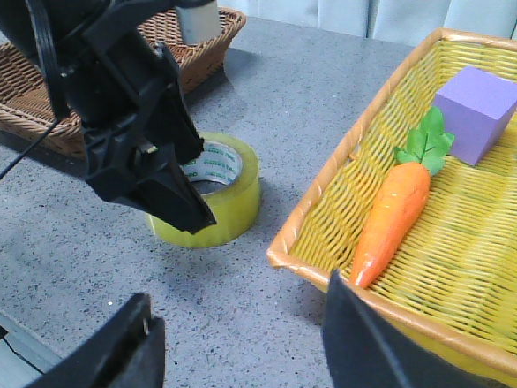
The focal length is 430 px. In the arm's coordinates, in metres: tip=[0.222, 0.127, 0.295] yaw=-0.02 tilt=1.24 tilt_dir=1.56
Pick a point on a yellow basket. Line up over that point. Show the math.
Yellow basket: pixel (447, 289)
Going straight down, the gripper lands: below the picture
Error right in the picture ≈ 0.148 m
Error up in the picture ≈ 0.141 m
Picture right, in the arm's axes = (cos(yaw), sin(yaw)) = (cos(-0.02), sin(-0.02)) = (1.000, -0.020)
Picture up, in the arm's axes = (-sin(yaw), cos(yaw)) = (0.020, 1.000)
Move = error right × picture right + error up × picture up = 0.148 × (1.000, -0.020) + 0.141 × (0.020, 1.000) = (0.151, 0.138) m
New position = tip + move = (0.222, 0.127) + (0.151, 0.138) = (0.373, 0.265) m
Length of the move = √(0.151² + 0.138²) = 0.205 m
Already lined up (within 0.02 m)? 0.205 ≥ 0.02, so no
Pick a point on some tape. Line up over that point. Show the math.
Tape: pixel (228, 163)
Going straight down, the gripper lands: below the picture
Error right in the picture ≈ -0.016 m
Error up in the picture ≈ 0.277 m
Picture right, in the arm's axes = (cos(yaw), sin(yaw)) = (cos(-0.02), sin(-0.02)) = (1.000, -0.020)
Picture up, in the arm's axes = (-sin(yaw), cos(yaw)) = (0.020, 1.000)
Move = error right × picture right + error up × picture up = -0.016 × (1.000, -0.020) + 0.277 × (0.020, 1.000) = (-0.010, 0.277) m
New position = tip + move = (0.222, 0.127) + (-0.010, 0.277) = (0.212, 0.404) m
Length of the move = √((-0.010)² + 0.277²) = 0.277 m
Already lined up (within 0.02 m)? 0.277 ≥ 0.02, so no
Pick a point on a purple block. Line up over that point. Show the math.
Purple block: pixel (476, 102)
Going straight down, the gripper lands: below the picture
Error right in the picture ≈ 0.214 m
Error up in the picture ≈ 0.294 m
Picture right, in the arm's axes = (cos(yaw), sin(yaw)) = (cos(-0.02), sin(-0.02)) = (1.000, -0.020)
Picture up, in the arm's axes = (-sin(yaw), cos(yaw)) = (0.020, 1.000)
Move = error right × picture right + error up × picture up = 0.214 × (1.000, -0.020) + 0.294 × (0.020, 1.000) = (0.220, 0.290) m
New position = tip + move = (0.222, 0.127) + (0.220, 0.290) = (0.442, 0.417) m
Length of the move = √(0.220² + 0.290²) = 0.364 m
Already lined up (within 0.02 m)? 0.364 ≥ 0.02, so no
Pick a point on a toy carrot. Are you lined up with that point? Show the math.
Toy carrot: pixel (400, 201)
Going straight down, the gripper lands: below the picture
Error right in the picture ≈ 0.125 m
Error up in the picture ≈ 0.203 m
Picture right, in the arm's axes = (cos(yaw), sin(yaw)) = (cos(-0.02), sin(-0.02)) = (1.000, -0.020)
Picture up, in the arm's axes = (-sin(yaw), cos(yaw)) = (0.020, 1.000)
Move = error right × picture right + error up × picture up = 0.125 × (1.000, -0.020) + 0.203 × (0.020, 1.000) = (0.129, 0.201) m
New position = tip + move = (0.222, 0.127) + (0.129, 0.201) = (0.351, 0.328) m
Length of the move = √(0.129² + 0.201²) = 0.239 m
Lined up (within 0.02 m)? 0.239 ≥ 0.02, so no
